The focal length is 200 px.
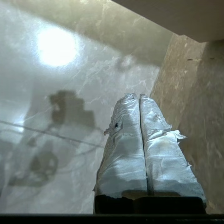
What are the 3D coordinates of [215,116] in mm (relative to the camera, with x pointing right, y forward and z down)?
(216, 413, 9)

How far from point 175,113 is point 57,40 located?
40.2cm

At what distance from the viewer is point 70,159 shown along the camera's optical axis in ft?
2.242

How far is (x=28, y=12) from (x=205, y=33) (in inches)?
18.61

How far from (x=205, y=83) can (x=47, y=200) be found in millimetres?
618

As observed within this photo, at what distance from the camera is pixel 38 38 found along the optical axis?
589 mm

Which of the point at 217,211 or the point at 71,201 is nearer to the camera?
the point at 217,211

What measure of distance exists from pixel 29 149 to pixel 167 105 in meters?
0.446

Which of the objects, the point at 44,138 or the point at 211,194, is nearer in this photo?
the point at 211,194

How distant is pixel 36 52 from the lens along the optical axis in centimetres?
59.5

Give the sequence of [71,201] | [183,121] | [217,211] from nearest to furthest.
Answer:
1. [217,211]
2. [183,121]
3. [71,201]

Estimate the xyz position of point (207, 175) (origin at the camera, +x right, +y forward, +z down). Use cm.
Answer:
(18.8, 39.1, 12.5)

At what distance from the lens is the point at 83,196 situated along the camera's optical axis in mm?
725

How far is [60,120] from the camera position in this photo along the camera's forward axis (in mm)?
650

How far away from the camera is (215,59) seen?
458 mm

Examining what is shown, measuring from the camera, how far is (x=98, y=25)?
624mm

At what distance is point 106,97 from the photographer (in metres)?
0.672
